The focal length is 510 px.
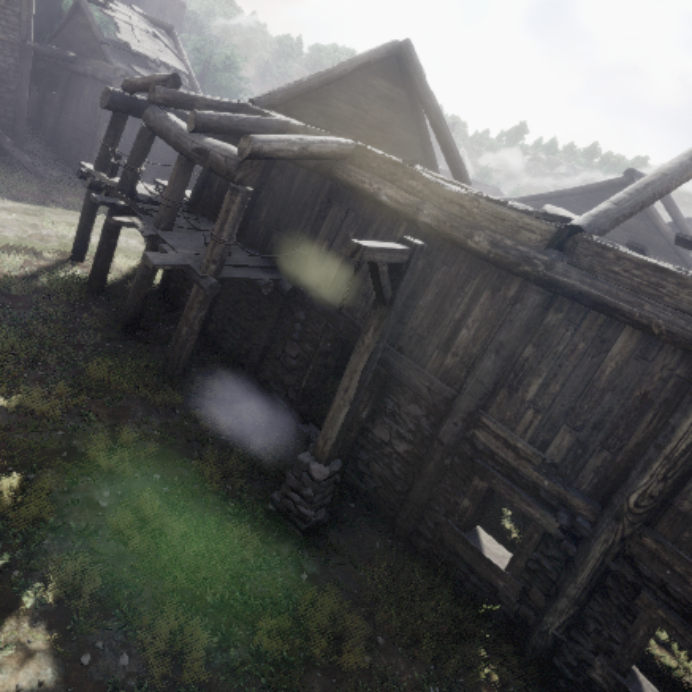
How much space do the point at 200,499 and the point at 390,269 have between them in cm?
460

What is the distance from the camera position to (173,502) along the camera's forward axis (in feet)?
24.6

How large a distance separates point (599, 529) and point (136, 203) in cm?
1130

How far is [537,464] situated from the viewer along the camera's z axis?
763 centimetres

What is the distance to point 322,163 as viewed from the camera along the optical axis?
34.1 feet

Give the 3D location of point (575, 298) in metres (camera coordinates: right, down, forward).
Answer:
(3.09, -0.67, 7.37)

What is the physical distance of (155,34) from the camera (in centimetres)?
2441

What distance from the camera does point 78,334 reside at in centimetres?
1084

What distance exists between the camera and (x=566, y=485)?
7.44 m

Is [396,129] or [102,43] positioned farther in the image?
[102,43]

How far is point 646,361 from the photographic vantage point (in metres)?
6.85

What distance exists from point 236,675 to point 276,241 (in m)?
8.43

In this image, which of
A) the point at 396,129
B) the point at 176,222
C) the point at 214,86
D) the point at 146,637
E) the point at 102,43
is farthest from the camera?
the point at 214,86

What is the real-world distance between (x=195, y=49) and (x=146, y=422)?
136 feet

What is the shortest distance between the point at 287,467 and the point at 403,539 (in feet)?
7.76

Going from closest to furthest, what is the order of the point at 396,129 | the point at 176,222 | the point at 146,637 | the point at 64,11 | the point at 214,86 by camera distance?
the point at 146,637, the point at 176,222, the point at 396,129, the point at 64,11, the point at 214,86

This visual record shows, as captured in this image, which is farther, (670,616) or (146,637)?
(670,616)

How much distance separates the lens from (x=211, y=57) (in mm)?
40267

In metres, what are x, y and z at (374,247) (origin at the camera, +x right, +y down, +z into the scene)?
(0.29, -1.13, 5.81)

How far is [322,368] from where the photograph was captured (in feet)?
34.2

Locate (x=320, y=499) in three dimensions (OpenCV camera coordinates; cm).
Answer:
(-44, 238, 797)

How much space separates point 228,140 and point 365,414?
824cm

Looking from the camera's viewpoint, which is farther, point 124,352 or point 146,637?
point 124,352
